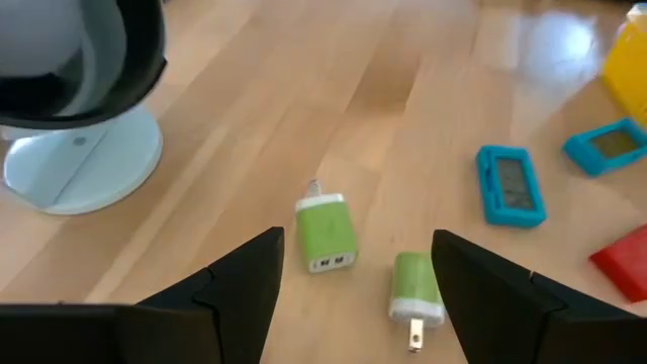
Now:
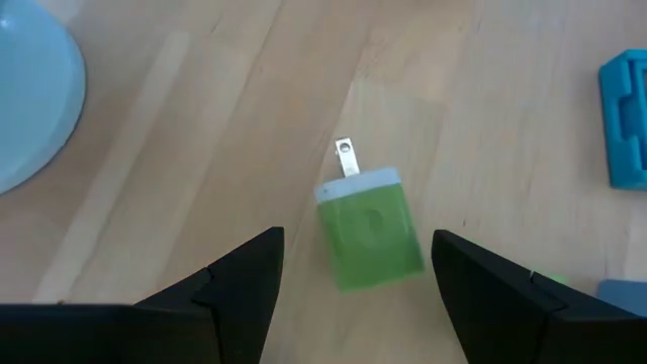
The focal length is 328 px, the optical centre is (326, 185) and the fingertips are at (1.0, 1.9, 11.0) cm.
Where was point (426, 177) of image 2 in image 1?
[368, 211]
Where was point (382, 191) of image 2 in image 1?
[334, 206]
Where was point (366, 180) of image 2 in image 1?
[325, 198]
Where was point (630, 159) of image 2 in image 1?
[491, 203]
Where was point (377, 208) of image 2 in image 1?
[331, 214]
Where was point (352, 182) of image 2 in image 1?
[317, 199]
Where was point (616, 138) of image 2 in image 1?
[485, 191]
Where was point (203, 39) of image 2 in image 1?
[236, 130]
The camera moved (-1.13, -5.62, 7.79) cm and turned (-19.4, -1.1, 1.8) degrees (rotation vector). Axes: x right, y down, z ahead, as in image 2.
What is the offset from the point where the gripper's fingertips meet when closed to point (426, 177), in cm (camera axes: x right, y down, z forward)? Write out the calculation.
Same point in image 1: (368, 211)
Lens distortion: small
With the camera's turn undone = (368, 211) rotated by (19.4, 1.1, -1.8) degrees = (375, 96)
Shift in y = 96 - 177 = -81 px
Pixels from centre = 96 - 185 = -89 px
Depth = (focal length · move down - pixels from centre · move ahead) / shift = (328 · (-5.62) - (-89) · 7.79) / (-81) = (-1843.36 - (-693.31)) / (-81) = -1150.05 / (-81) = 14.2 cm
Right of the camera = (x - centre x) · depth / focal length = (426 - 326) · 14.2 / 328 = 4.3 cm
Down from the camera = (y - centre y) · depth / focal length = (177 - 185) · 14.2 / 328 = -0.3 cm
Offset = (right, down, depth) - fingertips = (4.3, -0.3, 14.2) - (1.0, 1.9, 11.0) = (3.3, -2.2, 3.2) cm
Between the fingers? no
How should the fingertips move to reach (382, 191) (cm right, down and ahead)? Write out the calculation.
Same point in image 1: (334, 206)
Lens distortion: small
With the camera's turn undone = (334, 206) rotated by (19.4, 1.1, -1.8) degrees = (340, 92)
Shift in y = 92 - 191 = -99 px
Pixels from centre = 92 - 185 = -93 px
Depth = (focal length · move down - pixels from centre · move ahead) / shift = (328 · (-5.62) - (-93) · 7.79) / (-99) = (-1843.36 - (-724.47)) / (-99) = -1118.89 / (-99) = 11.3 cm
Right of the camera = (x - centre x) · depth / focal length = (382 - 326) · 11.3 / 328 = 1.9 cm
Down from the camera = (y - centre y) · depth / focal length = (191 - 185) · 11.3 / 328 = 0.2 cm
Offset = (right, down, depth) - fingertips = (1.9, 0.2, 11.3) - (1.0, 1.9, 11.0) = (0.9, -1.7, 0.3) cm
Between the fingers? maybe
